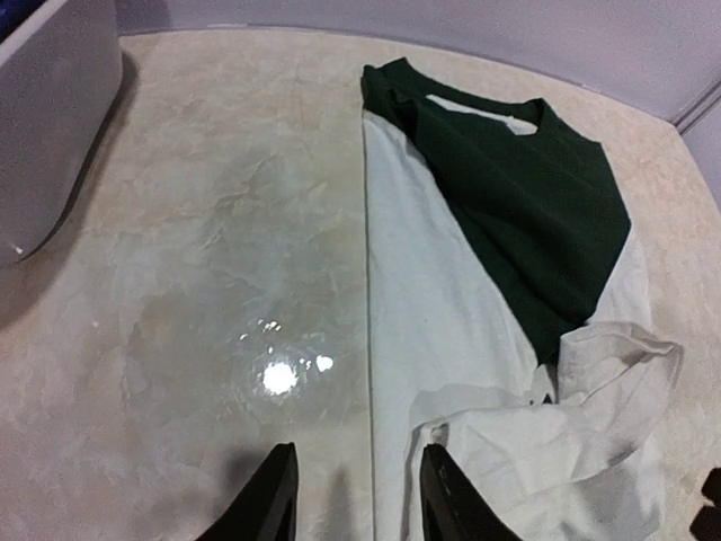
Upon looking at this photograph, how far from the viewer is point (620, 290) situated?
10.86 inches

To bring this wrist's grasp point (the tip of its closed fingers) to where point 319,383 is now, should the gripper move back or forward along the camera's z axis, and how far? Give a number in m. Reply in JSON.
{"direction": "forward", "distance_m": 0.125}

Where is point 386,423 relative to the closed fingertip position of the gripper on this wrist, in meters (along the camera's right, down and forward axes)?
(0.017, 0.041, 0.122)

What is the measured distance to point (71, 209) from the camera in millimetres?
222

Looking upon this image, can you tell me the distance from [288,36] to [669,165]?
1.844ft

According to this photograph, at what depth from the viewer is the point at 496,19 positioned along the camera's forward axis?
376 mm

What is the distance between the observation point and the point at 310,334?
8.99 inches

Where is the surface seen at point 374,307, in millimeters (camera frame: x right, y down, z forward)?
(11, 27, 243)

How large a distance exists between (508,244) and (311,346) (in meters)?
0.162

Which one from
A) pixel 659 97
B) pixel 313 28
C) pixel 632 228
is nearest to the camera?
pixel 632 228

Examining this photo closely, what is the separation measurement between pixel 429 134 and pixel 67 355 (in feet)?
0.940

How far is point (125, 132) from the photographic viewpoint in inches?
10.10

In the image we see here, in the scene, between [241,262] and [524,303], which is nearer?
[241,262]

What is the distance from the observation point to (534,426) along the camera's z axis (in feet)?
0.653

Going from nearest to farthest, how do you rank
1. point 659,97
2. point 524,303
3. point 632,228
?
point 524,303
point 632,228
point 659,97

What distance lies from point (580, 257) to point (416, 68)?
247mm

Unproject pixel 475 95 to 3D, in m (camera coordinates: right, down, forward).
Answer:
(0.122, -0.174, 0.357)

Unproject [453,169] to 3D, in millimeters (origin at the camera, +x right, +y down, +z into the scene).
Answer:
(70, -69, 269)

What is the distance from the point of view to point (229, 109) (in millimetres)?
285

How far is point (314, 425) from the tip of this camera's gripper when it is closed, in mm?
123

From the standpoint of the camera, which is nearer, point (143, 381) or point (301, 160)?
point (143, 381)

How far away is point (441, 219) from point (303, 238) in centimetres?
10.2

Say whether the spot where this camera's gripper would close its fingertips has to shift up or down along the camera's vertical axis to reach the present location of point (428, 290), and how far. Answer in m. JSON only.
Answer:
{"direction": "up", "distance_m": 0.035}

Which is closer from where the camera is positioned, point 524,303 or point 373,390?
point 373,390

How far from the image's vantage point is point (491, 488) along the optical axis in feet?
0.607

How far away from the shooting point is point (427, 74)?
359mm

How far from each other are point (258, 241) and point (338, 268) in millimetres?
55
